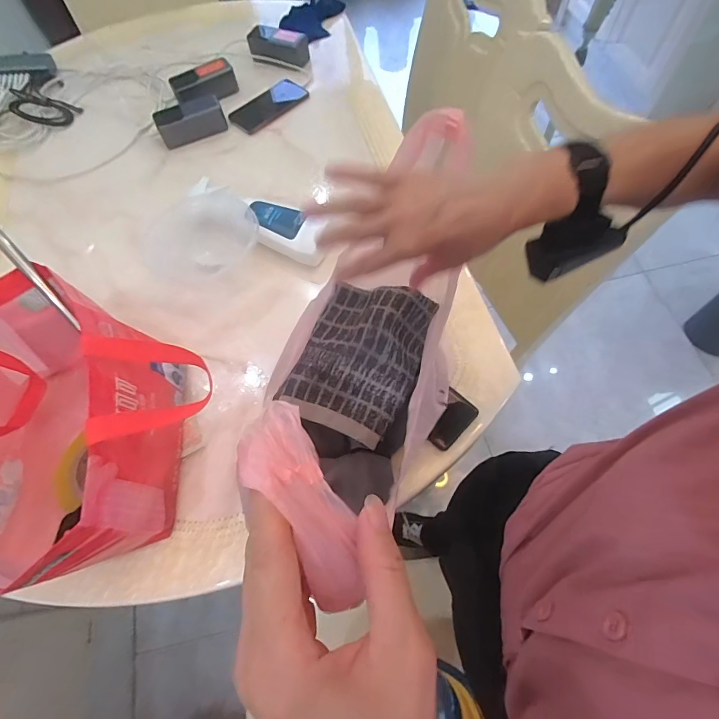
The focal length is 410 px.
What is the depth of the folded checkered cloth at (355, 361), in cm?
47.1
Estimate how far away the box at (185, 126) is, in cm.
82.5
